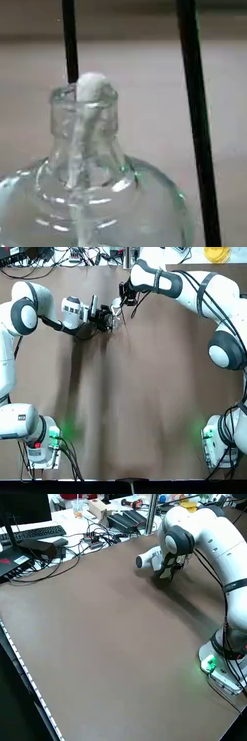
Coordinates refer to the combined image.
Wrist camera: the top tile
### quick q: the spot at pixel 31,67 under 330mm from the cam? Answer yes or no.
No

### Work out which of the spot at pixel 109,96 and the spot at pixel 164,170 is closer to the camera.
spot at pixel 109,96

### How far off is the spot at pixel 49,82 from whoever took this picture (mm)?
432

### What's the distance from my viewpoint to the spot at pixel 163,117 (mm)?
347

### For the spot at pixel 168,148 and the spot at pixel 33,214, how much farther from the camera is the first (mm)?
162

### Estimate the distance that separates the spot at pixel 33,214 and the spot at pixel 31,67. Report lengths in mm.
390

